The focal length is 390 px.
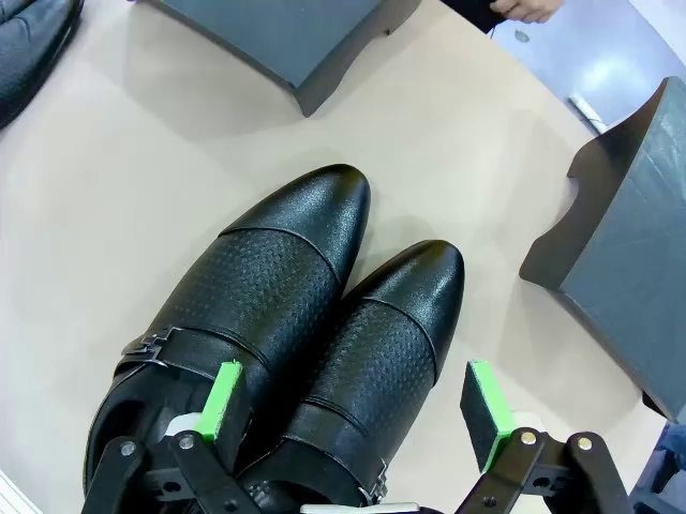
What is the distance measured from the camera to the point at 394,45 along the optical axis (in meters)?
0.30

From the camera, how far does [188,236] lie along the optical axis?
0.25 m

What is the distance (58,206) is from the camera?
0.782 feet

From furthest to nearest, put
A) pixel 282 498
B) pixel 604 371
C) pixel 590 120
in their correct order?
1. pixel 590 120
2. pixel 604 371
3. pixel 282 498

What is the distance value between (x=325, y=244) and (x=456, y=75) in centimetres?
20.9

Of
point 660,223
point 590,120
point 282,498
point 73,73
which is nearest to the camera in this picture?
point 282,498

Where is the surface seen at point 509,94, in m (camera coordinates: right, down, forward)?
(0.154, -0.157, 0.314)

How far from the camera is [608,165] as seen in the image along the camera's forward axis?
0.831 ft

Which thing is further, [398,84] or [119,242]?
[398,84]

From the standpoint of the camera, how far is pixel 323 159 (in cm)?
27.6

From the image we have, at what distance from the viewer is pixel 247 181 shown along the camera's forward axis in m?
0.27

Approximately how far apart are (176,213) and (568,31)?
2.38 meters

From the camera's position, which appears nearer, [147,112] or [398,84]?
[147,112]

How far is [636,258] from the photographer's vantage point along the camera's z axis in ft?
0.74

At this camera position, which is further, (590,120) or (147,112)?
(590,120)

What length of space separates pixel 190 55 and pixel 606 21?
2.79m

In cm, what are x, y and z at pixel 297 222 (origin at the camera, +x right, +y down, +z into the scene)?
(-2.7, -2.4, 22.1)

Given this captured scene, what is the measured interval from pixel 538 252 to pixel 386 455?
0.649 ft

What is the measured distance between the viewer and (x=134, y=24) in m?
0.27

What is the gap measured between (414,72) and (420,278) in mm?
186

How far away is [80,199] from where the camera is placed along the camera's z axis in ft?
0.80

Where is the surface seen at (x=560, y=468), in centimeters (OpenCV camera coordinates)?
(5.9, 5.6, 8.4)

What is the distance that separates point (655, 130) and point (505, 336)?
0.21m
